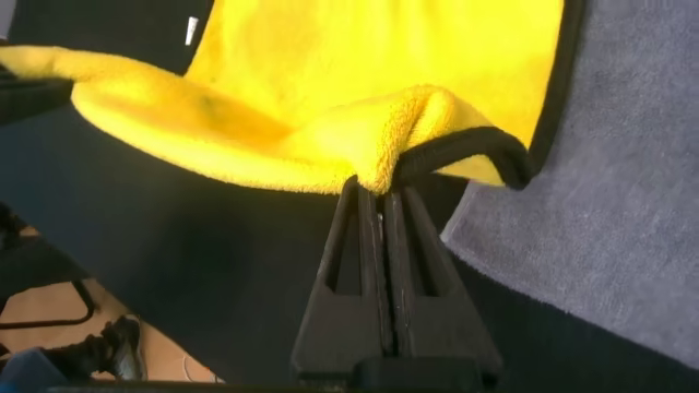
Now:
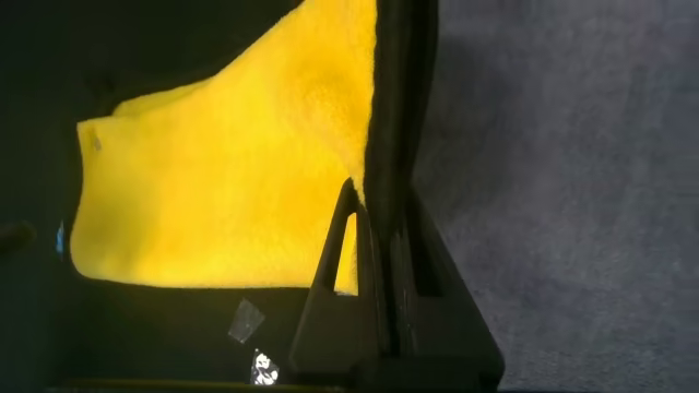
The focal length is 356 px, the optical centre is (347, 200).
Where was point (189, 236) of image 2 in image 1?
[332, 87]
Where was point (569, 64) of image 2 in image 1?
out of view
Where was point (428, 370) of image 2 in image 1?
on the gripper
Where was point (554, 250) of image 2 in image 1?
out of view
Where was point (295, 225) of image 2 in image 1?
[461, 73]
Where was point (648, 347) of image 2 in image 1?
out of view
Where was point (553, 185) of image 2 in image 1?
out of view
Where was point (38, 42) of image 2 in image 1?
out of view
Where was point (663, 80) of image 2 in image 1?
out of view
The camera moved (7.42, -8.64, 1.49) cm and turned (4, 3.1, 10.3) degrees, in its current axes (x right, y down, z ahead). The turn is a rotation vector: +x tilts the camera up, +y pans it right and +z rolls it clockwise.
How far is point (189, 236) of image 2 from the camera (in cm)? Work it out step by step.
Match in image 1: (332, 87)
Lens distortion: small
With the camera's turn undone = (332, 87) rotated by (-4, -3.1, -10.3) degrees = (296, 119)
Disparity in y = 119 − 236 = -117 px
Pixels from centre = 119 − 200 = -81 px
Depth = (focal length × move down − pixels from centre × move ahead) ÷ disparity = (356 × (-8.64) − (-81) × 1.49) ÷ (-117) = (-3075.84 − (-120.69)) ÷ (-117) = -2955.15 ÷ (-117) = 25.3 cm
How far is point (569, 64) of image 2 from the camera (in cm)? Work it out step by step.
Match in image 1: out of view, so can't triangulate
Depth by eye ≈ 16.8 cm
